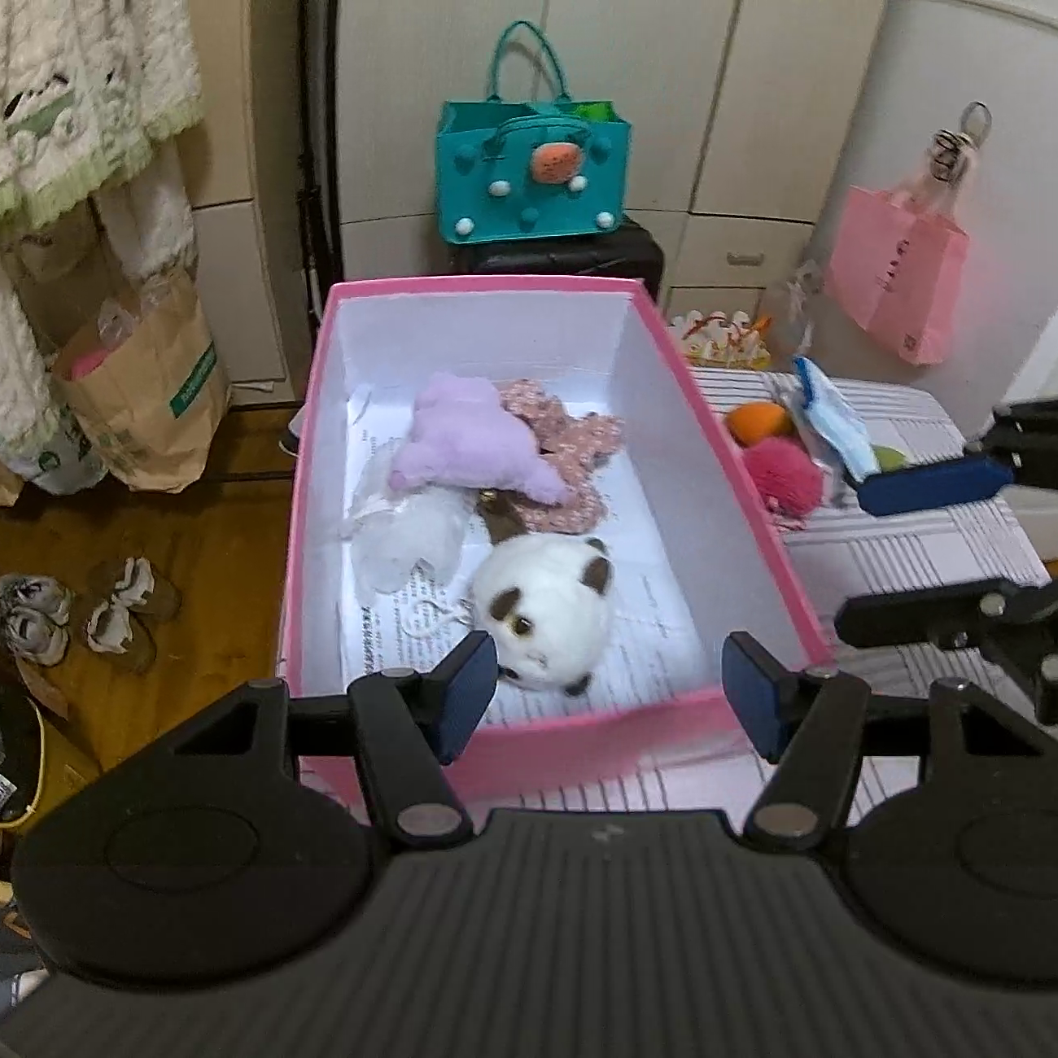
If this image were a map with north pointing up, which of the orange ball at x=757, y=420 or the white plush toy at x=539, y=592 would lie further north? the orange ball
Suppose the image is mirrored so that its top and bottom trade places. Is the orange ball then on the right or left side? right
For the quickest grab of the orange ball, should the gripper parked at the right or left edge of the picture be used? right
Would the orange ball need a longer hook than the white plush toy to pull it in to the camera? yes
